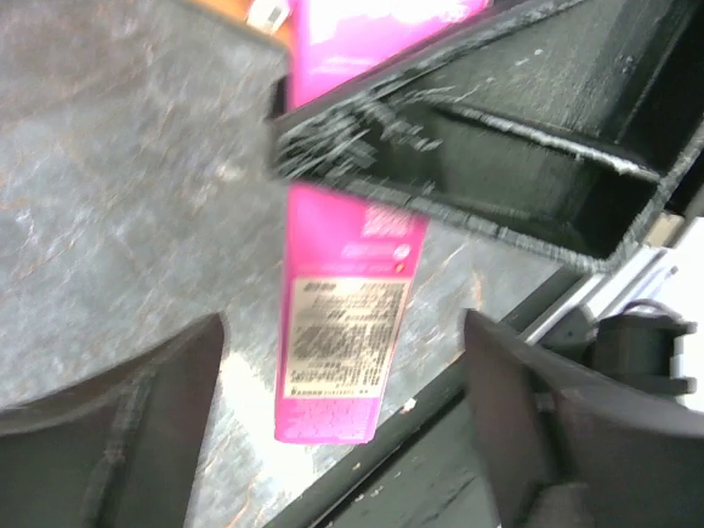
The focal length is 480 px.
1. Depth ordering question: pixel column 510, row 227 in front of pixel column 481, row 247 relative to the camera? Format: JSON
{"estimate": true}
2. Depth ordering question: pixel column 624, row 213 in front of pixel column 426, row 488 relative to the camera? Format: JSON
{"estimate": true}
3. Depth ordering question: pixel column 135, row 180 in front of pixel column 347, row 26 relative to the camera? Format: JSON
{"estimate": false}
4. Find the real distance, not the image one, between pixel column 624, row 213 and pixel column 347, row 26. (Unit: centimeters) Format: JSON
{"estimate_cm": 7.2}
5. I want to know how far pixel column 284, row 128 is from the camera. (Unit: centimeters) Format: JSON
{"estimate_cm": 9.9}
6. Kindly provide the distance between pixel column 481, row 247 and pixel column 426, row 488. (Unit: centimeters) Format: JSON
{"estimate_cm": 24.9}
